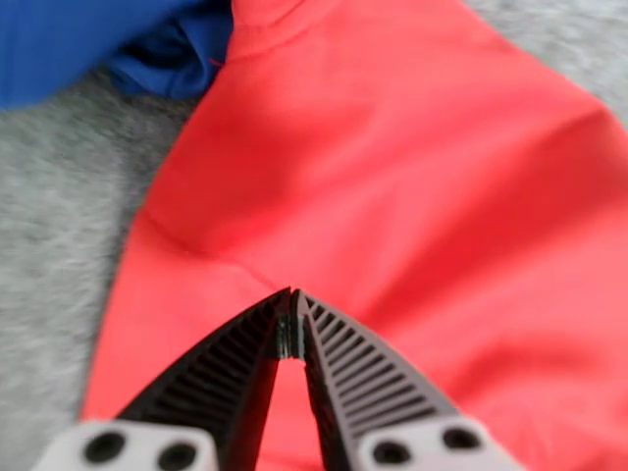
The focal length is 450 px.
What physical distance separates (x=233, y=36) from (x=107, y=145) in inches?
2.17

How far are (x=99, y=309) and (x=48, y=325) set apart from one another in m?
0.018

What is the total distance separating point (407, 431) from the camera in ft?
0.243

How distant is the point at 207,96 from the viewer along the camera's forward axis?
146 millimetres

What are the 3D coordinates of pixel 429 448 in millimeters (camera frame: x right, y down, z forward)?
(19, 34, 71)

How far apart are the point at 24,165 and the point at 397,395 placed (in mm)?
138

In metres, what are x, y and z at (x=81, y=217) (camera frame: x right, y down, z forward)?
(-0.076, -0.005, 0.151)

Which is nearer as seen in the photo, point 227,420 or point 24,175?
point 227,420

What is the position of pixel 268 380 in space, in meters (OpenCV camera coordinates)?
(-0.009, 0.036, 0.108)

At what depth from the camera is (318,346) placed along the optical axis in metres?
0.101

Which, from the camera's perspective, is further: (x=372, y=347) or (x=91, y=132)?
(x=91, y=132)

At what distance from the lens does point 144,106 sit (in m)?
0.149

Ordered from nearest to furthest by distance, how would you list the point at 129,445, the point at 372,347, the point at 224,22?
1. the point at 129,445
2. the point at 372,347
3. the point at 224,22

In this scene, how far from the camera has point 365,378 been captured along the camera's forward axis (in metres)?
0.090

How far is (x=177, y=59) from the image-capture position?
0.143m

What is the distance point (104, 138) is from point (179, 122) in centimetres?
2.5

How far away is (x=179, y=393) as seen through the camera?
0.086 meters

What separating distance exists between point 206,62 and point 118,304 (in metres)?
0.085

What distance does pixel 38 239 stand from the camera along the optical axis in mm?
151

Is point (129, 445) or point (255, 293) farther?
point (255, 293)

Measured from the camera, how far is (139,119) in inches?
5.90

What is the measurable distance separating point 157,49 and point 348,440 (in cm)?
12.5

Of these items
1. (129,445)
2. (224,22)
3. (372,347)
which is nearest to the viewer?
(129,445)
